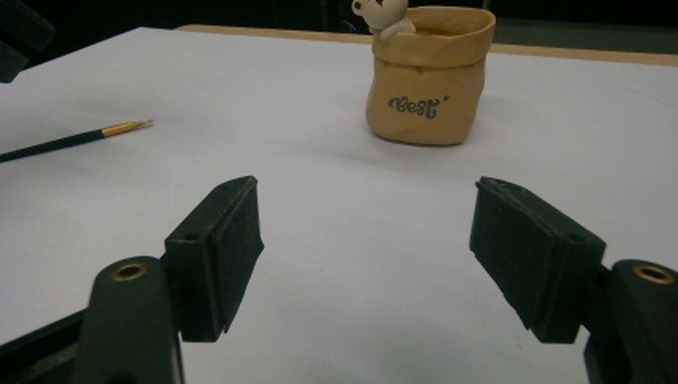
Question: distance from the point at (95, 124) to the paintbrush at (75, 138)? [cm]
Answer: 3.5cm.

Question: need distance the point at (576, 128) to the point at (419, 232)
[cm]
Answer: 16.0cm.

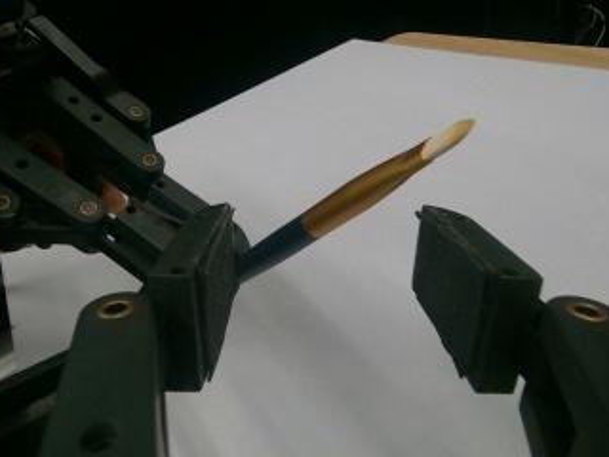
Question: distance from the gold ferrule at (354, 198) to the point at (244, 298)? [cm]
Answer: 17.1cm.

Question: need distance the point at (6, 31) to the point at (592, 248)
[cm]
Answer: 27.4cm.

